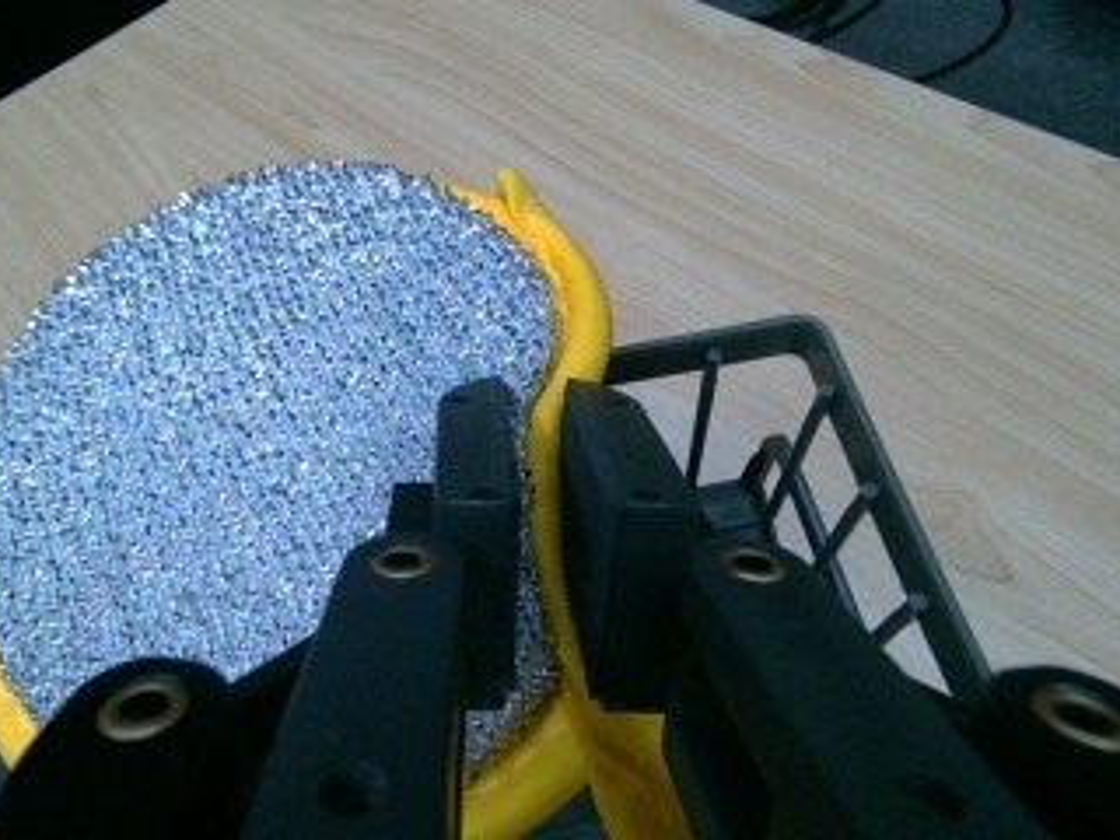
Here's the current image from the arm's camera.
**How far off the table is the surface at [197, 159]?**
0 millimetres.

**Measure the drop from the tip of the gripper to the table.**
122 millimetres.

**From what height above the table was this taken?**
221 millimetres.

